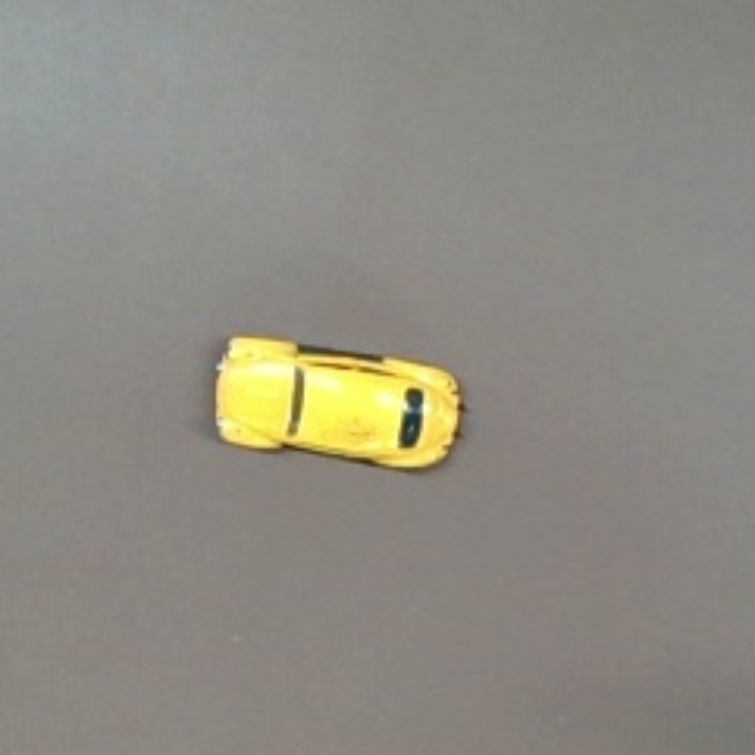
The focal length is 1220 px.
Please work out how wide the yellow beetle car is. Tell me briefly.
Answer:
The yellow beetle car is roughly 1.8 inches across.
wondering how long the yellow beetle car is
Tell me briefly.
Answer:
The span of the yellow beetle car along its longest direction is 4.3 inches.
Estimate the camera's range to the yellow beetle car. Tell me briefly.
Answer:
From the viewpoint of this photo, the yellow beetle car is 20.4 inches away.
